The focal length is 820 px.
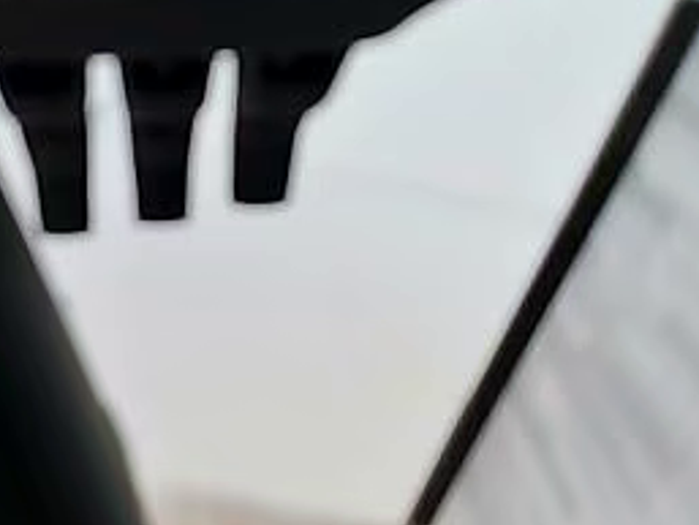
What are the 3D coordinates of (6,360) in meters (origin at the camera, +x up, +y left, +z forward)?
(-0.009, 0.029, 0.066)

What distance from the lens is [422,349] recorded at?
1385 mm

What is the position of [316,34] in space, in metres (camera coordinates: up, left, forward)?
(0.023, 0.003, 0.082)

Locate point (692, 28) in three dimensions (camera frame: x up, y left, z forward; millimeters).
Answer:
(294, -413, 1149)

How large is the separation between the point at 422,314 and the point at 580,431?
287 millimetres

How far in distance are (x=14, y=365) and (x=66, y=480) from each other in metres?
0.012

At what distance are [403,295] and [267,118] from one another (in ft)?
3.949

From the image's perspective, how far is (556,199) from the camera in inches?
49.62

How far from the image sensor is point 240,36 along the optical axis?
0.081 m

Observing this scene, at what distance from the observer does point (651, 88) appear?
118.2cm

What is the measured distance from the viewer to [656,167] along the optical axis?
1161 millimetres

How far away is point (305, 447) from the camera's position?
4.864 ft

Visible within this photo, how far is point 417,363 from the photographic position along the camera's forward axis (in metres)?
1.395

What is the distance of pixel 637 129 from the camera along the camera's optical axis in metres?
1.210

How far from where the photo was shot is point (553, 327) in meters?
1.298
